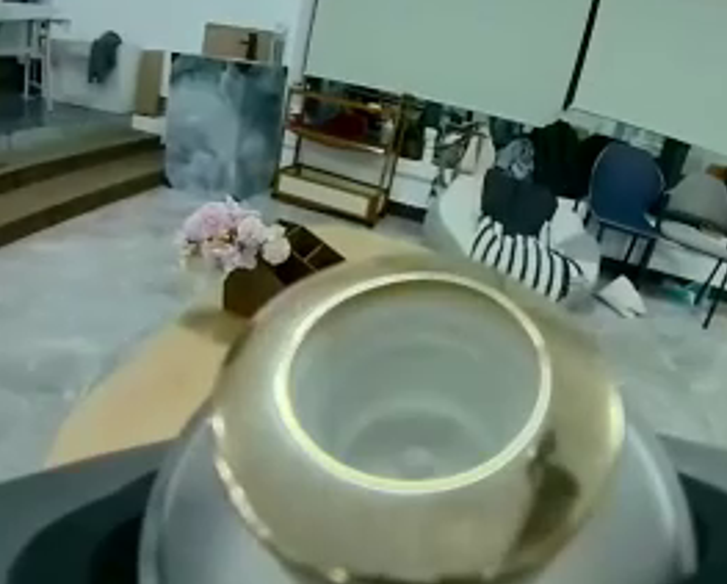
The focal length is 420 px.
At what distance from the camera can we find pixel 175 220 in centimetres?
194.3

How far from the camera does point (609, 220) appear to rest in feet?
6.271

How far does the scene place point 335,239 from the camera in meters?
1.050

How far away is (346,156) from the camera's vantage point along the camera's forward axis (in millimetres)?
2393

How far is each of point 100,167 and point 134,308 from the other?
4.153ft

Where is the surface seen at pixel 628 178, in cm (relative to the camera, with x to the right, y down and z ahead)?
(148.4, -59.7, 200.7)

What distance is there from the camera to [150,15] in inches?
89.78

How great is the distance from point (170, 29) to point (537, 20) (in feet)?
7.634

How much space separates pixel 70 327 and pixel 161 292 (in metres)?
0.345

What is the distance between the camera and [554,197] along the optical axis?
2093 millimetres

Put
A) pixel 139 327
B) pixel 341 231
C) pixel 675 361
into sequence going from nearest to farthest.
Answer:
pixel 341 231
pixel 139 327
pixel 675 361

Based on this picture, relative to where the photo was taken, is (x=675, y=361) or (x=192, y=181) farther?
(x=192, y=181)

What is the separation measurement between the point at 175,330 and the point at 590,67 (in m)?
2.436

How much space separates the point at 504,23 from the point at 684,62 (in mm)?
1103

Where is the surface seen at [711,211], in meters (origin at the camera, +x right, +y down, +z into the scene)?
(1.927, -0.379, 1.846)

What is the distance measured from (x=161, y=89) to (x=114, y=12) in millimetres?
726

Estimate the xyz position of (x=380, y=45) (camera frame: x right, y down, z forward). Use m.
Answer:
(0.081, -1.445, 2.188)

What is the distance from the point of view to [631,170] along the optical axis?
199.3 cm

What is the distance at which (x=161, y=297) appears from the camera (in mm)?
1422

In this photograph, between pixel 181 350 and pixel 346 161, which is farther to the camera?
pixel 346 161

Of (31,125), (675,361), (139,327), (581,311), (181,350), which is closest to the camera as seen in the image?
(181,350)

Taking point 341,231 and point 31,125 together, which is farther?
point 31,125

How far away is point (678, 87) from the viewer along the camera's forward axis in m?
1.841
